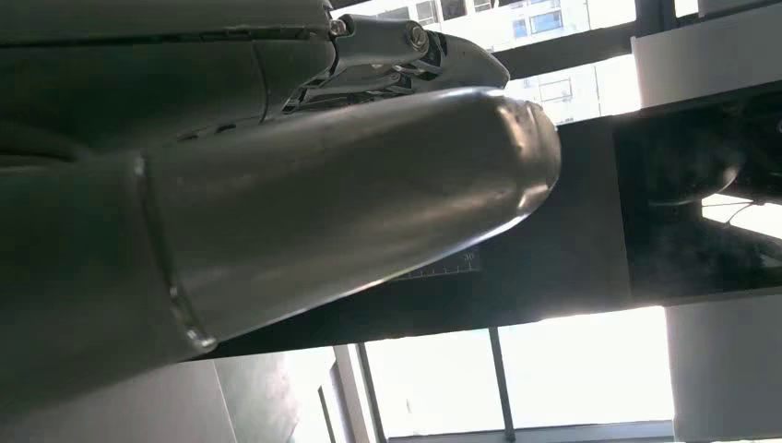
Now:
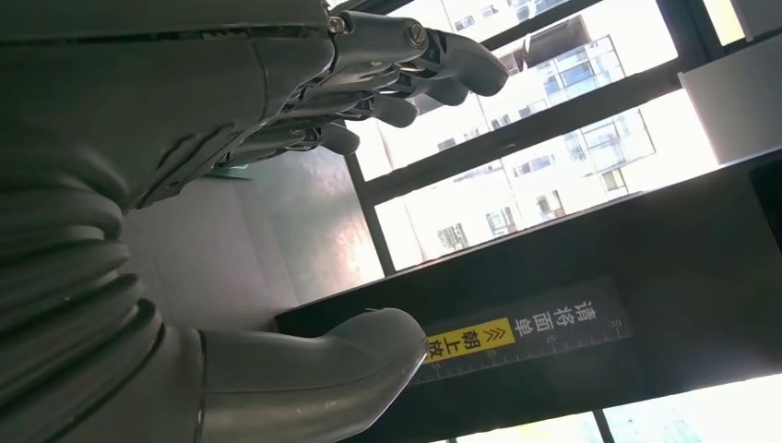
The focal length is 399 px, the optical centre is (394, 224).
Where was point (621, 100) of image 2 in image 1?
[578, 55]
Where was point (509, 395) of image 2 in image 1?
[363, 313]
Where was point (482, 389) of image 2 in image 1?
[339, 305]
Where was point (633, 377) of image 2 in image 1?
[476, 307]
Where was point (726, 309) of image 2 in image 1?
[566, 254]
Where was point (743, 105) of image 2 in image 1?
[683, 82]
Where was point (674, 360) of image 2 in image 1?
[514, 296]
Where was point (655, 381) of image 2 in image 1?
[494, 313]
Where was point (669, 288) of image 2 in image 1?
[523, 229]
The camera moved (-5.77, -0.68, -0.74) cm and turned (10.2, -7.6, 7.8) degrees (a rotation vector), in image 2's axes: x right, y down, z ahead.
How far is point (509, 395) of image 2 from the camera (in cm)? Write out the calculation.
Same point in image 1: (363, 313)
Lens distortion: small
Corrected for the turn = (363, 313) rotated by (-10.2, 7.6, -7.8) degrees = (434, 391)
Parallax in x = 434 − 509 = -75 px
Pixels from centre = 434 − 394 = 40 px
Depth = (focal length × move right − pixels from centre × move ahead) / parallax = (399 × (-5.77) − 40 × (-0.74)) / (-75) = (-2302.23 − (-29.6)) / (-75) = -2272.63 / (-75) = 30.3 cm
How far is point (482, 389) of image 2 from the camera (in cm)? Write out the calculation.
Same point in image 1: (339, 305)
Lens distortion: small
Corrected for the turn = (339, 305) rotated by (-10.2, 7.6, -7.8) degrees = (408, 385)
Parallax in x = 408 − 482 = -74 px
Pixels from centre = 408 − 394 = 14 px
Depth = (focal length × move right − pixels from centre × move ahead) / parallax = (399 × (-5.77) − 14 × (-0.74)) / (-74) = (-2302.23 − (-10.36)) / (-74) = -2291.87 / (-74) = 31.0 cm
